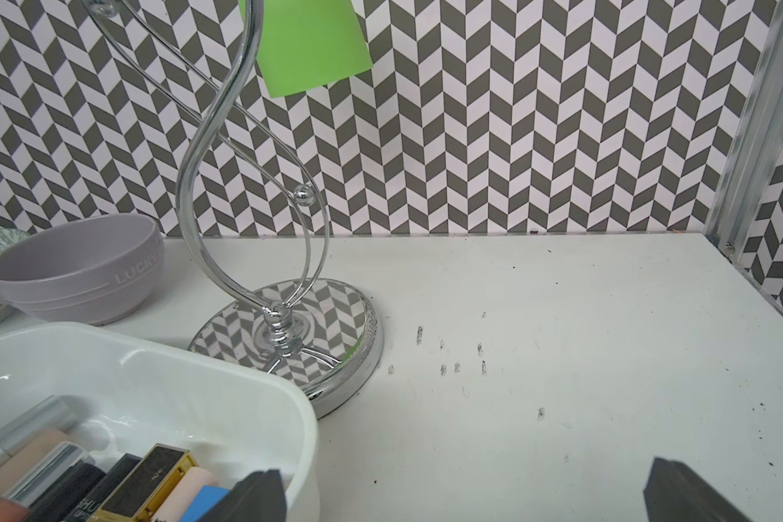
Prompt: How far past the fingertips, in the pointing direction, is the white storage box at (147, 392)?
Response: 12.8 cm

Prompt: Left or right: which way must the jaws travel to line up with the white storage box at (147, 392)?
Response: left

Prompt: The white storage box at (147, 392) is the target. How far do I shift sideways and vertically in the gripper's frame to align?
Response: 19.7 cm to the left / 10.2 cm down

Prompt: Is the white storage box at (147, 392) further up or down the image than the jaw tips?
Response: up

